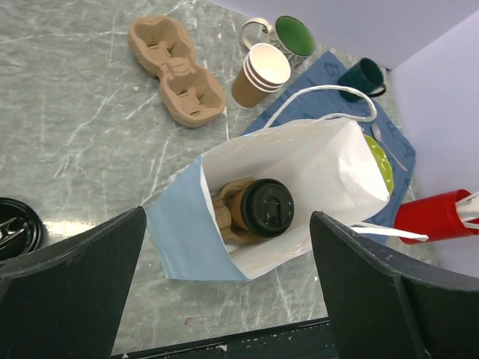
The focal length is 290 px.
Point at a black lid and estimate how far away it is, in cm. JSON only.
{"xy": [266, 202], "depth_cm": 42.9}
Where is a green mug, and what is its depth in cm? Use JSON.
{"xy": [290, 35], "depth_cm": 62.0}
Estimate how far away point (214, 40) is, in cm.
65.5
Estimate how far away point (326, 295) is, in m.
0.122
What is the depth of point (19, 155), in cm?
41.9
